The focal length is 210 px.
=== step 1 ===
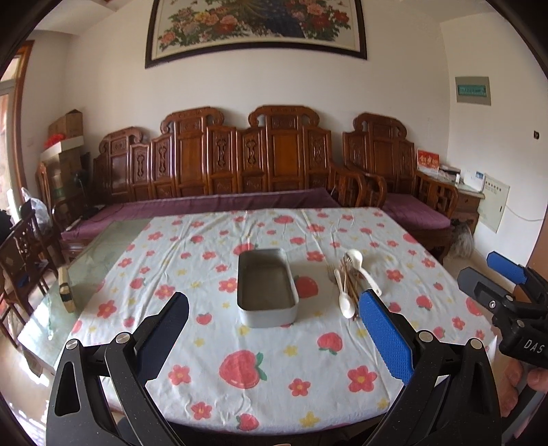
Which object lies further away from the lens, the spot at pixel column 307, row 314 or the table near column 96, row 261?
The table near column 96, row 261, by depth.

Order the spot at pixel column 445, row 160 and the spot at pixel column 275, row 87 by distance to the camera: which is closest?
That's the spot at pixel column 275, row 87.

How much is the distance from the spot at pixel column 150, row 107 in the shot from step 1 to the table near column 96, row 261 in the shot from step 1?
1.36 m or so.

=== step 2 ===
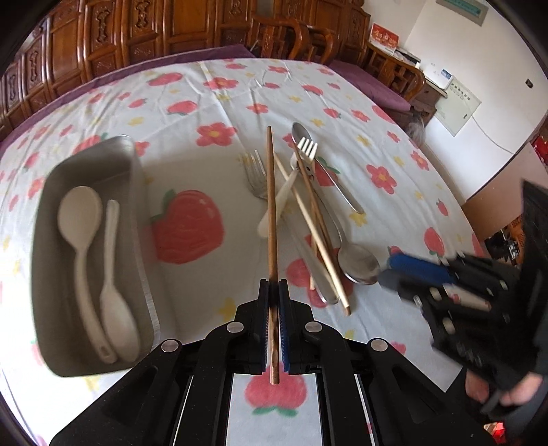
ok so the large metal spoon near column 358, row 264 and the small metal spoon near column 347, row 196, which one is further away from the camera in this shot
The small metal spoon lies farther out.

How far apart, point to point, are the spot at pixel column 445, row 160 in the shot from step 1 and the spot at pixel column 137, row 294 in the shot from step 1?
Around 2.52 m.

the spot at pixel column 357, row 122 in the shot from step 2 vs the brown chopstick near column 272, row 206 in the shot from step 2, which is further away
Looks like the spot at pixel column 357, row 122 in the shot from step 2.

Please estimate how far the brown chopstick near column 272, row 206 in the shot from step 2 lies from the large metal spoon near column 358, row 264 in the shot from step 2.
Best guess: 0.10 m.

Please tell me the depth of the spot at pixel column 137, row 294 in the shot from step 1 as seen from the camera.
That's 0.45 m.

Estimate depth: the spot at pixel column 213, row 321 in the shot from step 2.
I'd estimate 0.15 m.

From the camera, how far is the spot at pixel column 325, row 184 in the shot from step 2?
Around 0.24 m.

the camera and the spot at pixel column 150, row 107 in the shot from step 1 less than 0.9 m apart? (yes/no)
No

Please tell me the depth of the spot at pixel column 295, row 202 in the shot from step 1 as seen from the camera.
1.29 m or so.

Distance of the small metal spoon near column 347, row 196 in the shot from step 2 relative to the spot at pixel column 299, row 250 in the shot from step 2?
~0.10 m

